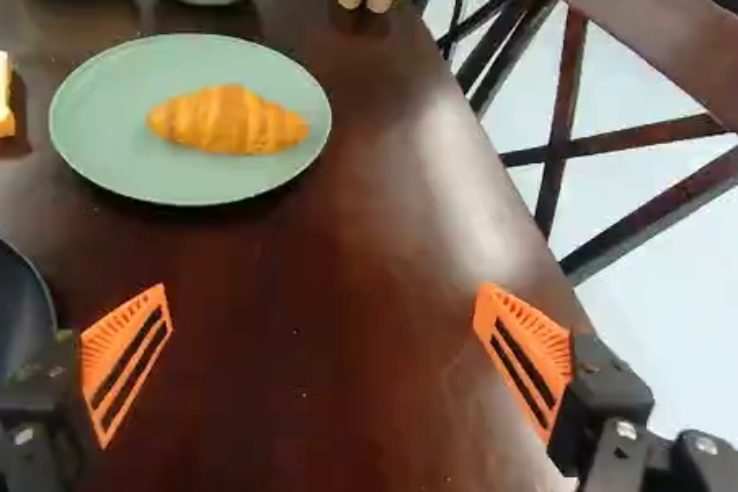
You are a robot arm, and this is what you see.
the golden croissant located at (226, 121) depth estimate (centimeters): 33.9
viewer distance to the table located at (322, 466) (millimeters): 221
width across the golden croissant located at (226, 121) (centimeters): 5.9
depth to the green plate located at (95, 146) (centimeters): 33.4
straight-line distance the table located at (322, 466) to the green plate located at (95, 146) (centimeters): 30.3
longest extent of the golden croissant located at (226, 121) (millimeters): 138
